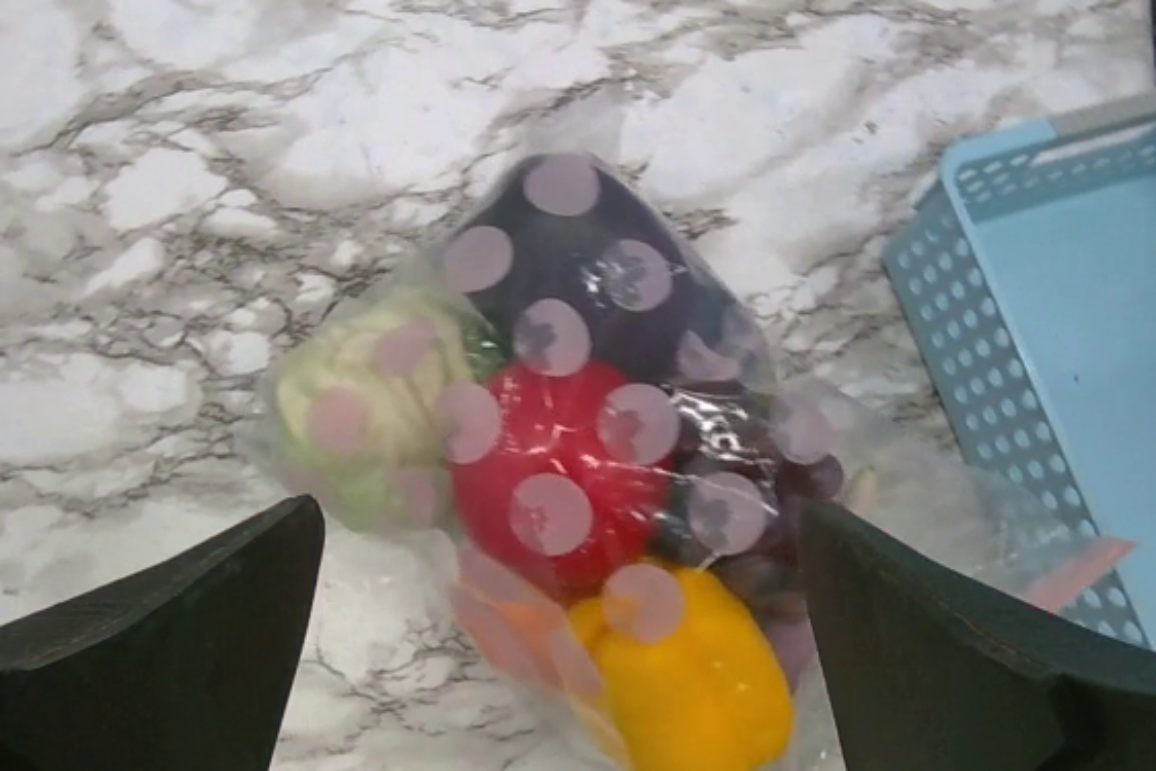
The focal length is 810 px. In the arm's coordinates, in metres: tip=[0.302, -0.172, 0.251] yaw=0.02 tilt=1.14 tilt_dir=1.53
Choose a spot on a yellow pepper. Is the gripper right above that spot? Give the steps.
Yellow pepper: pixel (696, 704)
Where the gripper would land: (527, 567)
Error right in the image ~ 0.056 m
Error up in the image ~ -0.043 m
Image right, in the arm's axes = (cos(yaw), sin(yaw)) = (cos(0.02), sin(0.02)) = (1.000, 0.020)
Image up, in the arm's axes = (-sin(yaw), cos(yaw)) = (-0.020, 1.000)
Move = error right * image right + error up * image up = 0.056 * (1.000, 0.020) + (-0.043) * (-0.020, 1.000) = (0.057, -0.042) m
Target = tip + move = (0.302, -0.172) + (0.057, -0.042) = (0.359, -0.214) m
Distance to move = sqrt(0.057**2 + (-0.042)**2) = 0.071 m
Lined up (within 0.02 m)? 0.071 >= 0.02, so no
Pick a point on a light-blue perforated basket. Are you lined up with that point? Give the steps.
Light-blue perforated basket: pixel (1066, 270)
Where the gripper would land: (527, 567)
Error right in the image ~ 0.302 m
Error up in the image ~ 0.173 m
Image right, in the arm's axes = (cos(yaw), sin(yaw)) = (cos(0.02), sin(0.02)) = (1.000, 0.020)
Image up, in the arm's axes = (-sin(yaw), cos(yaw)) = (-0.020, 1.000)
Move = error right * image right + error up * image up = 0.302 * (1.000, 0.020) + 0.173 * (-0.020, 1.000) = (0.299, 0.179) m
Target = tip + move = (0.302, -0.172) + (0.299, 0.179) = (0.601, 0.007) m
Distance to move = sqrt(0.299**2 + 0.179**2) = 0.348 m
Lined up (within 0.02 m)? 0.348 >= 0.02, so no
